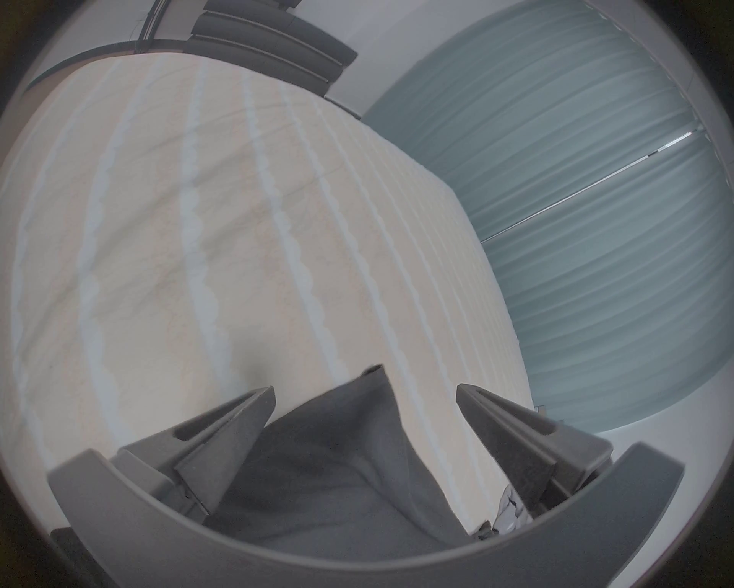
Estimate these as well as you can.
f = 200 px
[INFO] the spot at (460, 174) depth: 121.1 centimetres
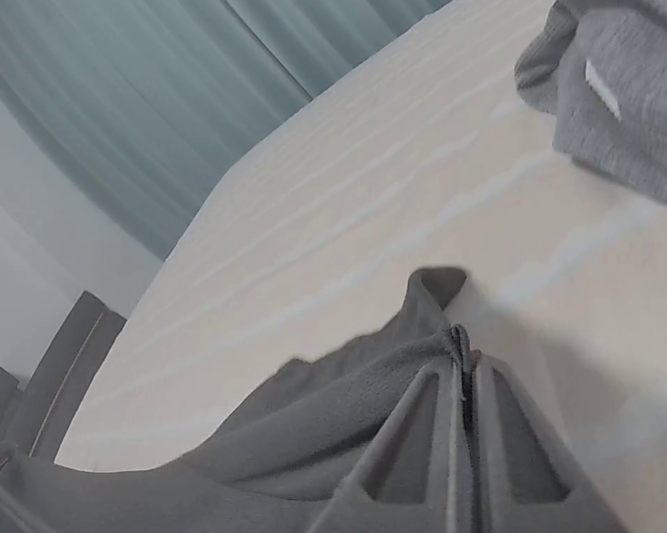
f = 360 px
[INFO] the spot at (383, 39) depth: 116.8 centimetres
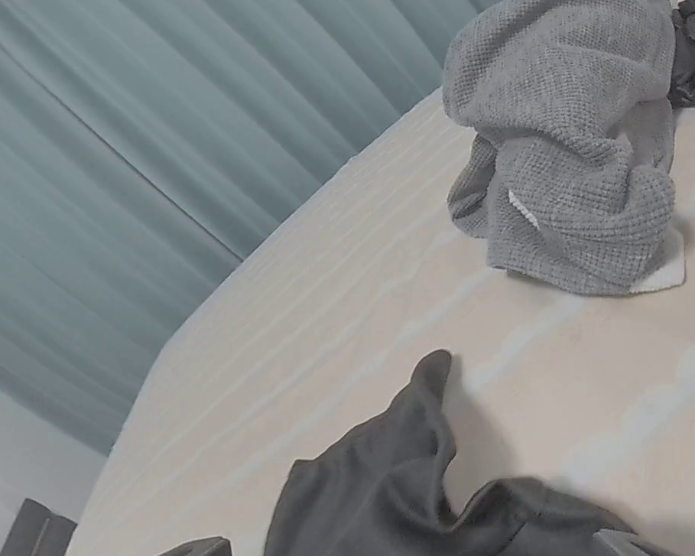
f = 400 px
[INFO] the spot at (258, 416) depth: 36.3 centimetres
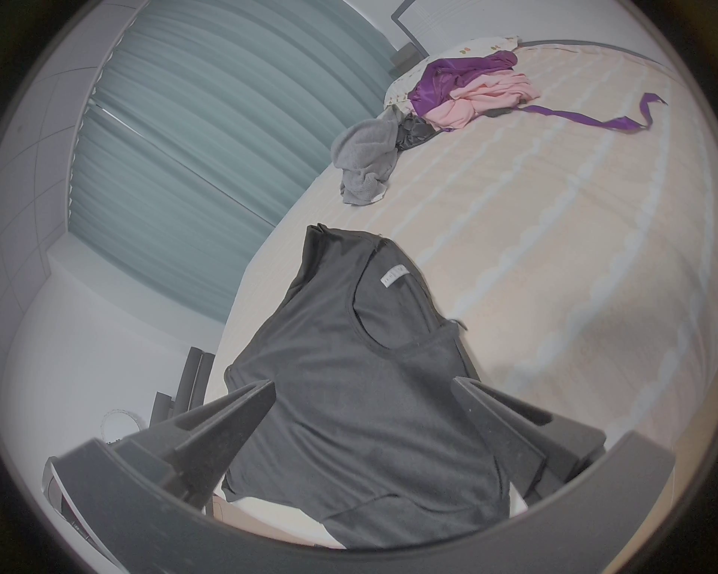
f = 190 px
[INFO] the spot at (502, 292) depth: 13.8 centimetres
